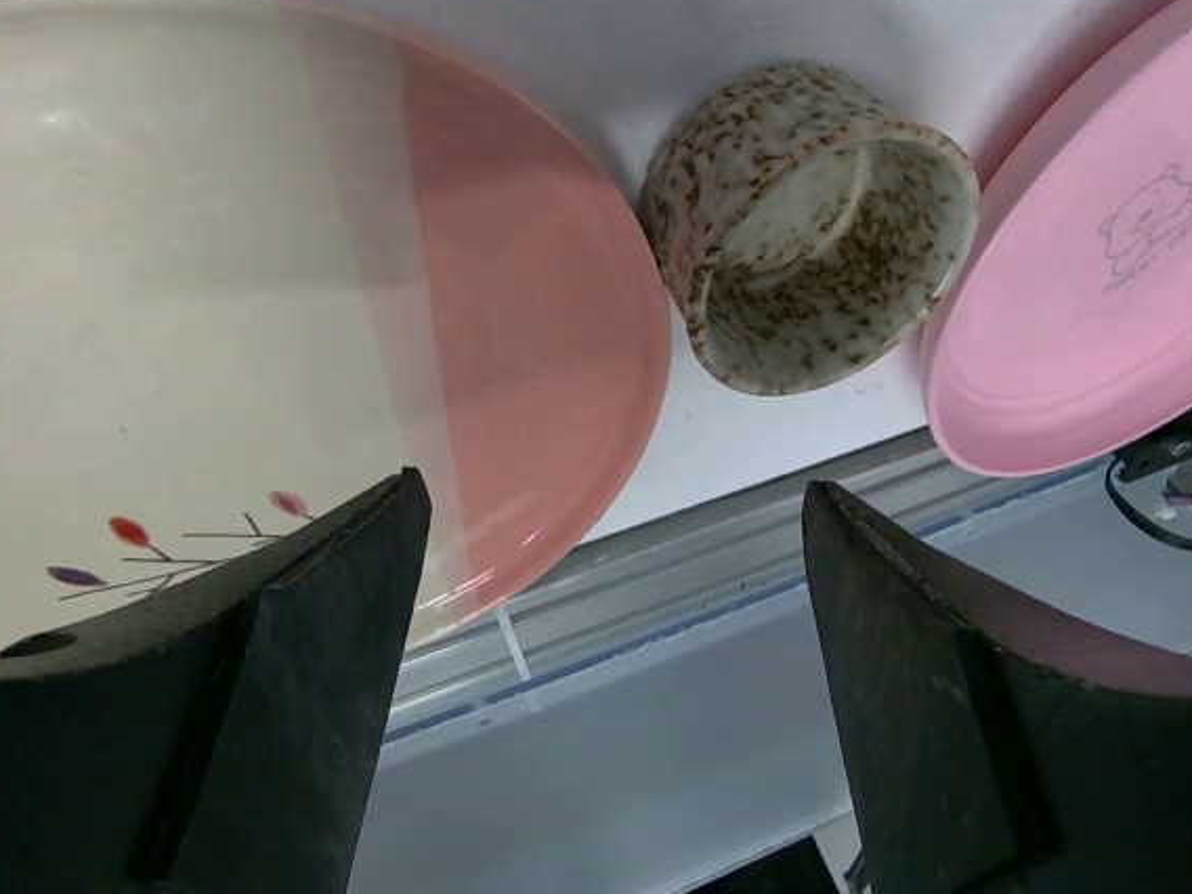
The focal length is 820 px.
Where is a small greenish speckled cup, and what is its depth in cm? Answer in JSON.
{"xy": [809, 217], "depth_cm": 21.3}
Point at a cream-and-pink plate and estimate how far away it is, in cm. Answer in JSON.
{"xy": [292, 259], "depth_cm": 16.9}
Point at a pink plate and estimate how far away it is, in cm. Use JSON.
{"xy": [1148, 263], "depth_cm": 29.3}
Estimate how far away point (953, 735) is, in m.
0.079
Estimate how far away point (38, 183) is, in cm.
14.1
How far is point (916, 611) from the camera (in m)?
0.089
